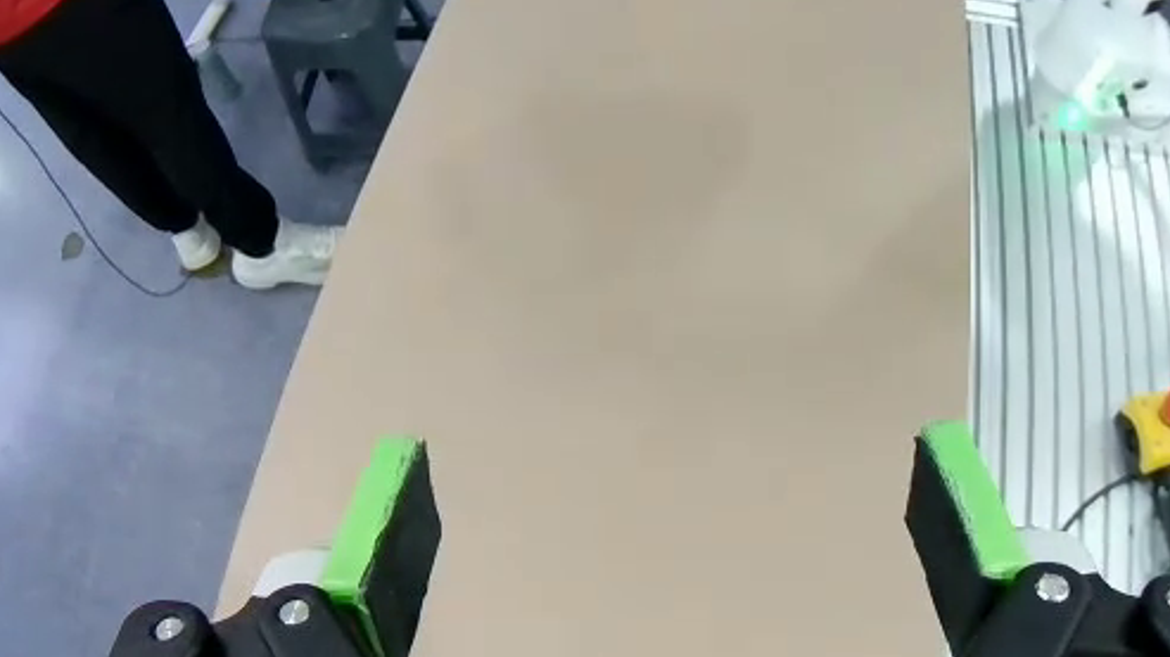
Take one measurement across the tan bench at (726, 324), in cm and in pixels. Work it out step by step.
Physical size ≈ 59.6 cm
Edge pixels: (329, 284), (969, 350)
Apparent size = √((969 - 329)² + (350 - 284)²) = 643 px
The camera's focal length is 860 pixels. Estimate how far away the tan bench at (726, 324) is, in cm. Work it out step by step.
Distance = focal length × physical size / apparent size = 860 × 59.6 / 643 = 79.7 cm
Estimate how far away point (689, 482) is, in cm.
67.5
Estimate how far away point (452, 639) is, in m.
0.610
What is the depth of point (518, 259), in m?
0.785
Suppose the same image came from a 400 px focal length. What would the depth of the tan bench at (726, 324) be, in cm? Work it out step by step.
Distance = focal length × physical size / apparent size = 400 × 59.6 / 643 = 37.1 cm
